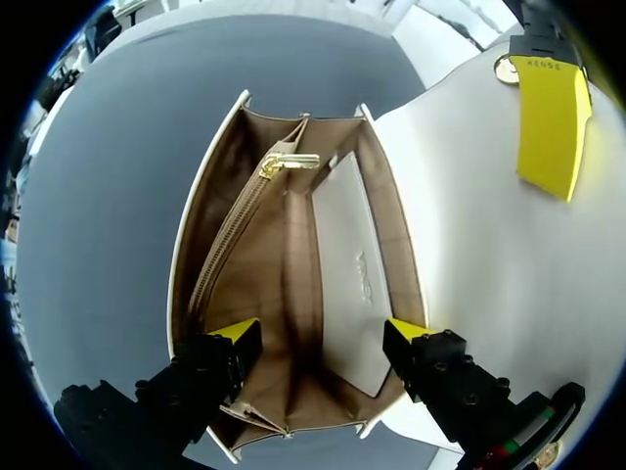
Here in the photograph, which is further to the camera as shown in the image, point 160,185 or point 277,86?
point 277,86

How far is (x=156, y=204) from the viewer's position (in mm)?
160

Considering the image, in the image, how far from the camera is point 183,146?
174 millimetres

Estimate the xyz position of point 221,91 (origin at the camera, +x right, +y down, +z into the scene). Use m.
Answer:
(-0.134, -0.200, 0.193)

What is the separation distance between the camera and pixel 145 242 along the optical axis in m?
0.152

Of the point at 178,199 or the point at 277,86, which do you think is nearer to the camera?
the point at 178,199

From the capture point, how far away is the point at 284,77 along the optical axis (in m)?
0.221

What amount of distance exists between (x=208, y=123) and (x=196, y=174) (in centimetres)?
6.9

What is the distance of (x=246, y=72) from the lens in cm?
20.7

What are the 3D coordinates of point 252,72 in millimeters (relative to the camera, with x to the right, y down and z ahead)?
(-102, -244, 209)

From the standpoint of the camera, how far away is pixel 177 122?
0.568 feet

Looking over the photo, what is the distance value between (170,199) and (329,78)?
27.2 cm

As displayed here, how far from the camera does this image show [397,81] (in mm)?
288

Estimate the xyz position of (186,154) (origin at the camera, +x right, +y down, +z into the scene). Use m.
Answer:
(-0.150, -0.097, 0.174)

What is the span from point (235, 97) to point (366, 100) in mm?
187

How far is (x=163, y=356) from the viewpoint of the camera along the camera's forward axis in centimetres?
14.0

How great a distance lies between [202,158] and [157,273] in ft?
0.418

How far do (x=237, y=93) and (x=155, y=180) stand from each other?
149 mm

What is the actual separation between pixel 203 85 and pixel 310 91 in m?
0.153

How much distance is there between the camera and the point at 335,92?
23.9cm
